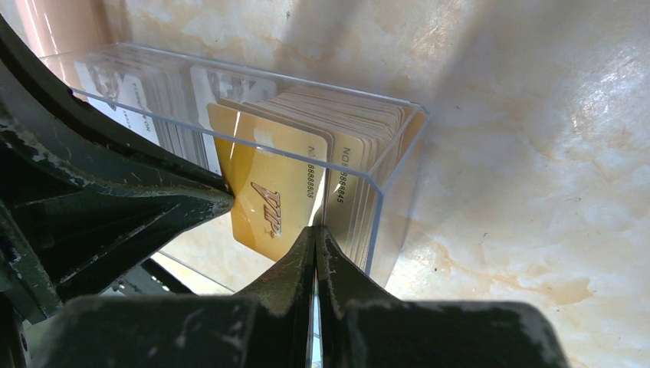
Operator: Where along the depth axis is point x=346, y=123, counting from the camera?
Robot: 124 millimetres, roughly.
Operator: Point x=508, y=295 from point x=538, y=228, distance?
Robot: Around 45 millimetres, point to point.
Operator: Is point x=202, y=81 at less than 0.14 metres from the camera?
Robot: Nope.
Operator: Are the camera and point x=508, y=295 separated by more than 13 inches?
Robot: Nope.
